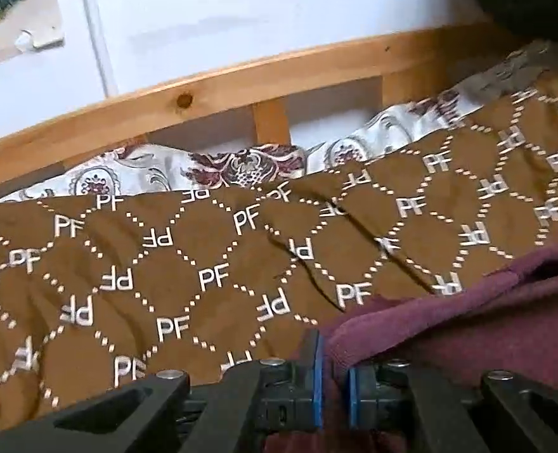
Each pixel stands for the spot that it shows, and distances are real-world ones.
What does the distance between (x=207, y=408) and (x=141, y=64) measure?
0.585m

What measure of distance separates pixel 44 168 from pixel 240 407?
552 millimetres

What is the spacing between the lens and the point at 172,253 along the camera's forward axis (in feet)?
1.568

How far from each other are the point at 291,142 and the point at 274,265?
0.234 meters

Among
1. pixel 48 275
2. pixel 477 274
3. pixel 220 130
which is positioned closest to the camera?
pixel 48 275

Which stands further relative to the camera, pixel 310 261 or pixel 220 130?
pixel 220 130

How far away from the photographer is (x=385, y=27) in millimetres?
649

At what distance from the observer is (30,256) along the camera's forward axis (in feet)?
1.281

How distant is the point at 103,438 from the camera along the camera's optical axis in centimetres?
7.0

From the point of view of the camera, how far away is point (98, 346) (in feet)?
1.231

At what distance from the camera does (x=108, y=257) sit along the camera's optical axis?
440 mm

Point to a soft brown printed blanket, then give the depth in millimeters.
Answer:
(203, 273), 473 millimeters

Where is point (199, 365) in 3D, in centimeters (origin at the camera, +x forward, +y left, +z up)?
(39.8, 7.1, -12.0)

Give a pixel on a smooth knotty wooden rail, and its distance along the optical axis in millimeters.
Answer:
[178,102], 563 millimeters

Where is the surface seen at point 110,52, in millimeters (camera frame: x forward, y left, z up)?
(567, 226, 225)

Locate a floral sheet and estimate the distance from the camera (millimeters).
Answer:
(229, 165), 597 millimeters

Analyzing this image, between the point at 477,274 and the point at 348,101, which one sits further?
the point at 348,101

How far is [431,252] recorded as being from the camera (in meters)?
0.446

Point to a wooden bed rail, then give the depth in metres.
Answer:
[229,83], 0.571 metres

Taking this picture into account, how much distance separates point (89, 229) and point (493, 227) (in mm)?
413

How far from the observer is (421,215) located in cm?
47.9
